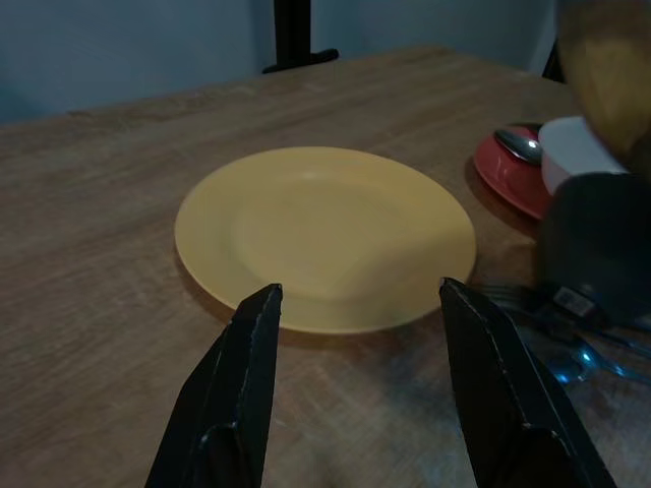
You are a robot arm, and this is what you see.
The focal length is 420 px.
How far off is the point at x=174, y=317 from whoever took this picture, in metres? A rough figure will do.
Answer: 0.25 m
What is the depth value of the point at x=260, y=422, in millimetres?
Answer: 79 mm
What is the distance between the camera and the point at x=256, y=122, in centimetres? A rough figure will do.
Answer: 46 cm
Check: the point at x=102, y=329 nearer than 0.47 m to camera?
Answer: Yes
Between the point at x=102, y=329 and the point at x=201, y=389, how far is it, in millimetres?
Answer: 198 mm
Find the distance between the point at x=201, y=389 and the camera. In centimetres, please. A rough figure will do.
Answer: 7 cm
